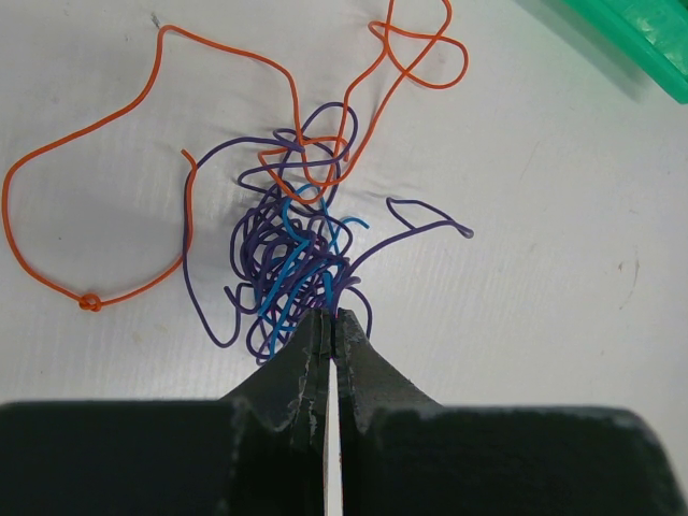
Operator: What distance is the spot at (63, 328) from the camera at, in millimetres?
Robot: 198 millimetres
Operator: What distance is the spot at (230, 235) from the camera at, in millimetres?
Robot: 216 millimetres
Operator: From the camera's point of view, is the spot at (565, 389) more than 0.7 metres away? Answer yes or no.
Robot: no
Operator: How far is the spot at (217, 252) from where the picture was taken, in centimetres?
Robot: 21.5 centimetres
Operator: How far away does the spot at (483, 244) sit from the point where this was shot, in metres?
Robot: 0.268 metres
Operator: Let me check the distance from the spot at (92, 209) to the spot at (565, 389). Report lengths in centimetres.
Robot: 30.4 centimetres
